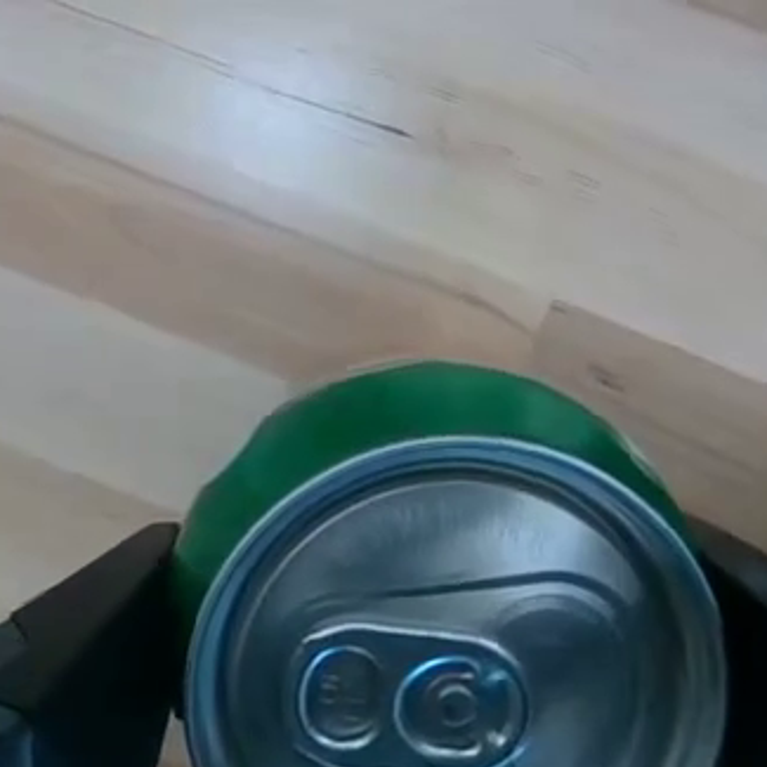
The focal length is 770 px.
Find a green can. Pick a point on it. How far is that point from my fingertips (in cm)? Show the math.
Where the fingertips would meet: pixel (392, 558), depth ~ 10.9 cm
Green can: pixel (454, 687), depth ~ 7.7 cm
Forward = object depth - fingertip depth = 7.7 - 10.9 = -3.2 cm
Right of the fingertips ~ 0.3 cm
Down from the fingertips ~ 0.8 cm
Distance = sqrt(forward**2 + right**2 + down**2) = sqrt((-3.2)**2 + 0.3**2 + 0.8**2) = 3.3 cm
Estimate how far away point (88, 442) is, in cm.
20.1
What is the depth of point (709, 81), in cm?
17.7
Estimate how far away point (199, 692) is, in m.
0.079
